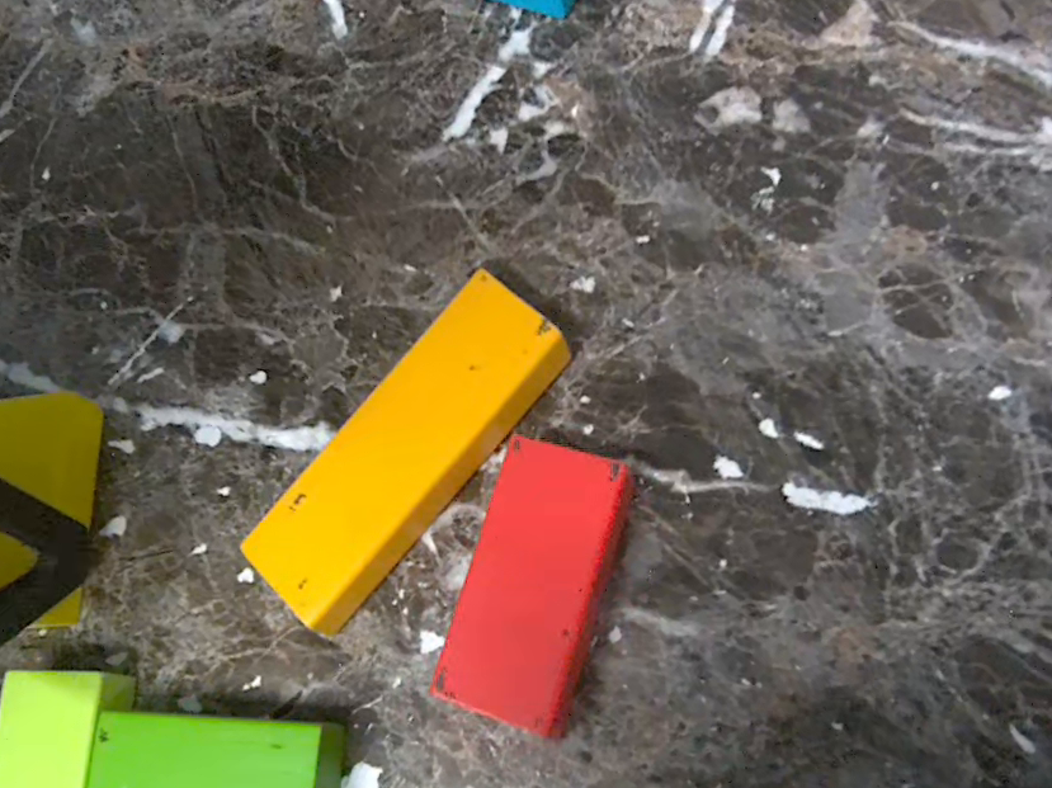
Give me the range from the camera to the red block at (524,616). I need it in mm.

Depth: 191 millimeters.

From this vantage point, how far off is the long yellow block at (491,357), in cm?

Around 20.9 centimeters.

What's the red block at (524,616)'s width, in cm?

Something like 3.0 centimeters.

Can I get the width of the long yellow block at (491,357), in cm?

Looks like 3.2 centimeters.

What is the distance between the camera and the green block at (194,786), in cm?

20.1 centimeters from the camera.

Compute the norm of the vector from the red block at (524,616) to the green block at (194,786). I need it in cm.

I'd say 8.7 centimeters.

